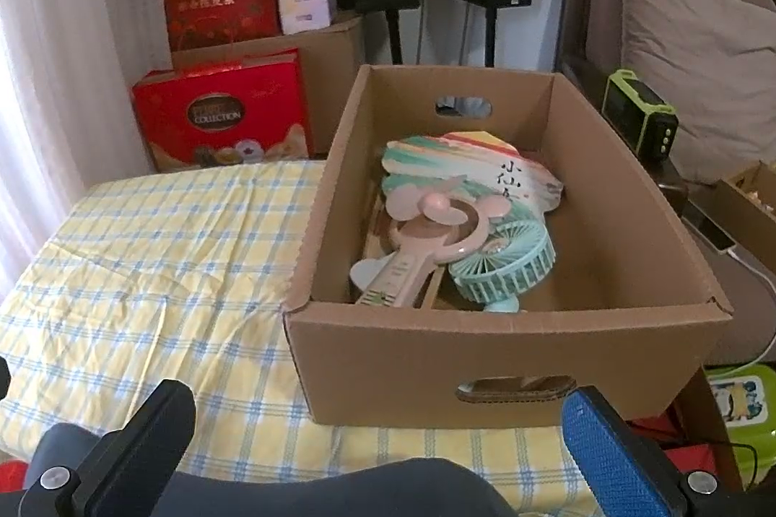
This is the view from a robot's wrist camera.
<question>For someone behind the camera facing the same way, is the fan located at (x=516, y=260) on their right-hand side?</question>
<answer>yes</answer>
<question>In a largest-first ranking, would it be wrong to place the fan ahead of the cardboard box located at (x=628, y=312)?</question>
<answer>yes</answer>
<question>If the cardboard box located at (x=628, y=312) were pushed a little toward the left edge of the frame, would it get farther from the centre?</question>
<answer>no</answer>
<question>Answer false or true: the fan would be the longer one if set beside the cardboard box located at (x=628, y=312).</question>
<answer>false</answer>
<question>If you cut the picture in two and binned the half without the part of the cardboard box located at (x=628, y=312), which half, right or left, did you bin?</question>
<answer>left</answer>
<question>Panning which way, left or right, would be sensible if you want the fan centred in the shot?</question>
<answer>right</answer>
